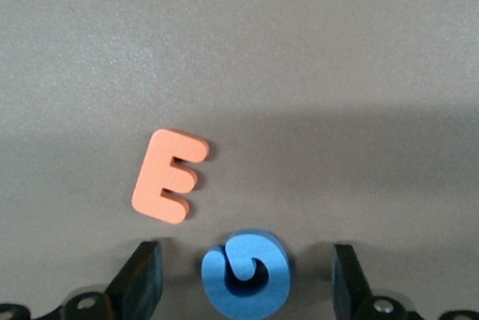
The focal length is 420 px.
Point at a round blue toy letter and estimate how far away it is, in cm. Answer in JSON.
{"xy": [245, 273], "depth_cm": 14.9}
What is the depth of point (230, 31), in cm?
15.4
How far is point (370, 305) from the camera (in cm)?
11.3
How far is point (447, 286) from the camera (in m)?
0.157
